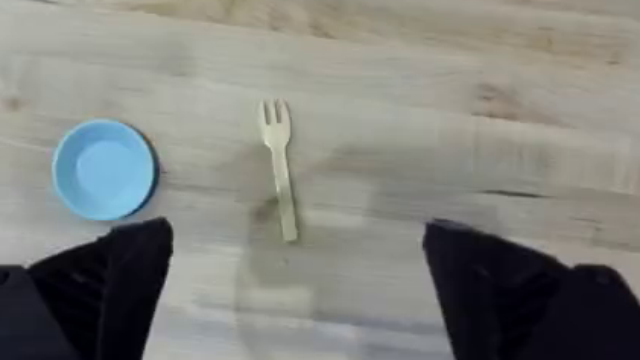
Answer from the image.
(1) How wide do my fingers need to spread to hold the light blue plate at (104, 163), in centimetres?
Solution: 7.9 cm
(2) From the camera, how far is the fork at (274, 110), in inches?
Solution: 17.3 in
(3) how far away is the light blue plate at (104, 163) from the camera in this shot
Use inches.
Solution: 17.2 in
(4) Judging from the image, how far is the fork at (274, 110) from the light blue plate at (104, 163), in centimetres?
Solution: 14.0 cm
